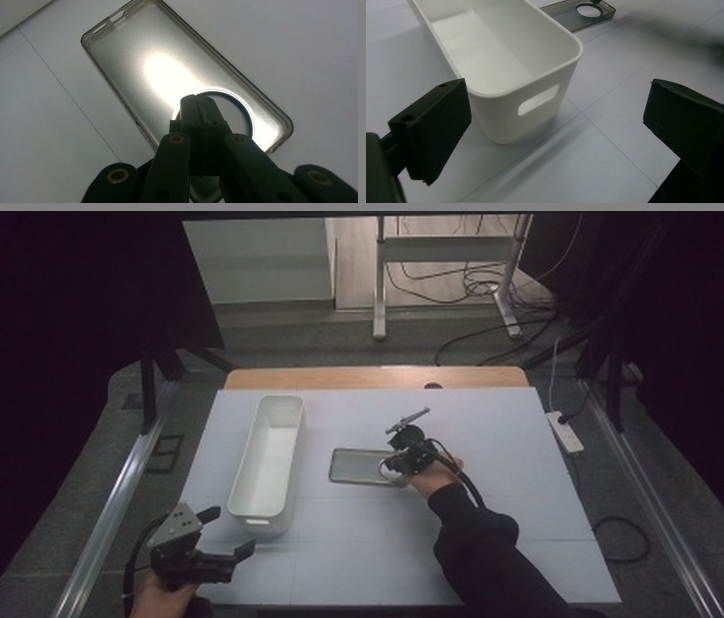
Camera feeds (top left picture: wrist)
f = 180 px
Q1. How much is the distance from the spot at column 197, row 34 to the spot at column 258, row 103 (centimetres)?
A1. Somewhere around 7.5 centimetres.

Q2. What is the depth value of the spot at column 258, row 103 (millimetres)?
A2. Close to 133 millimetres.

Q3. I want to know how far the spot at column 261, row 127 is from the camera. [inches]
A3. About 5.0 inches from the camera.

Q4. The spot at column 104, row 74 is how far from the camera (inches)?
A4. Its depth is about 6.1 inches.

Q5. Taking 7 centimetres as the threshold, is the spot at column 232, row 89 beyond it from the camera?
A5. Yes

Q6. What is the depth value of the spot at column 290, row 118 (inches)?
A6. The depth is 5.0 inches.

